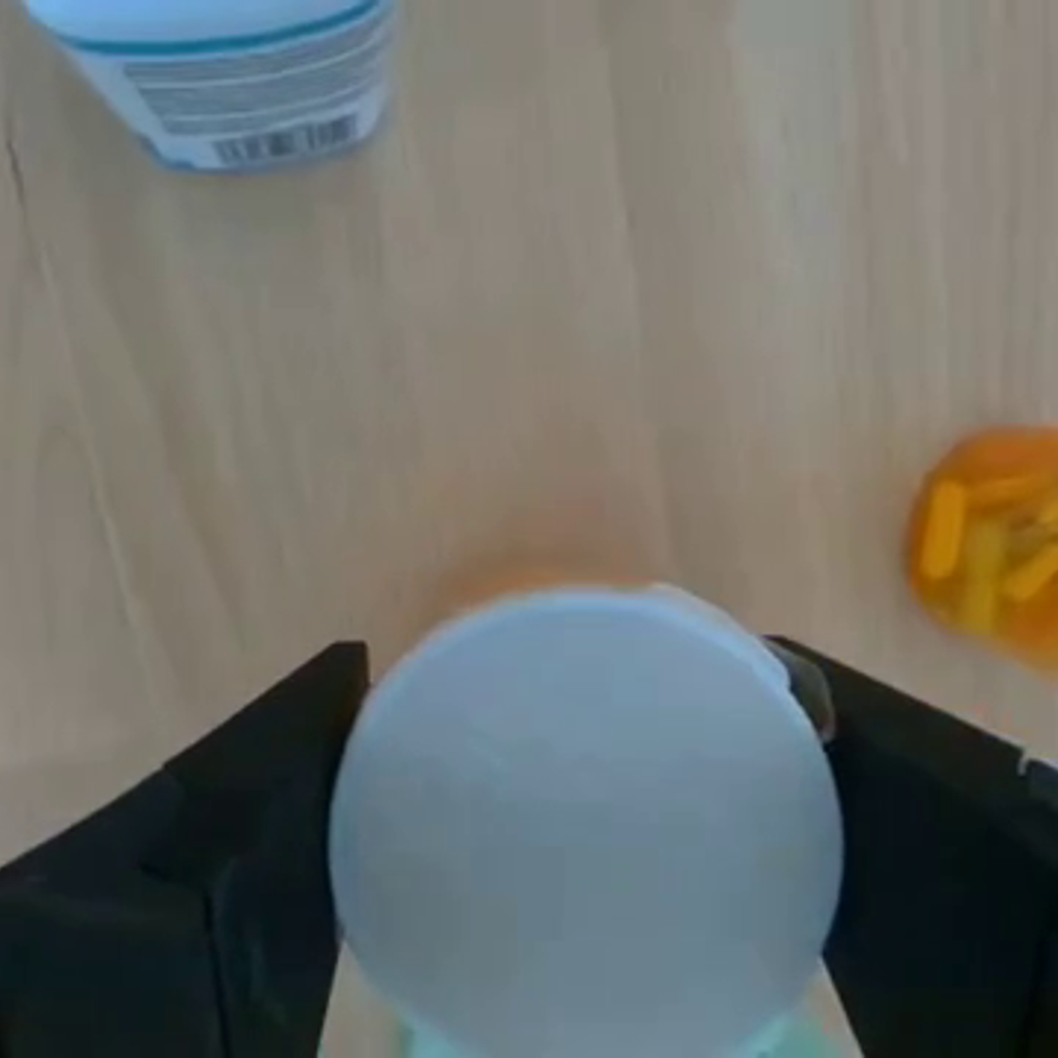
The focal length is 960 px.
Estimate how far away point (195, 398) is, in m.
0.15
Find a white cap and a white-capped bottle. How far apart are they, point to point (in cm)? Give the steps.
White cap: at (583, 850), depth ≈ 8.3 cm
White-capped bottle: at (239, 77), depth ≈ 9.9 cm
Difference across the image ≈ 8.2 cm
Depth difference = 9.9 - 8.3 = 1.6 cm
Distance = √(difference across the image² + depth difference²) = √(8.2² + 1.6²) = 8.4 cm
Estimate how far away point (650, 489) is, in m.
0.15
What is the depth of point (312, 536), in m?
0.15
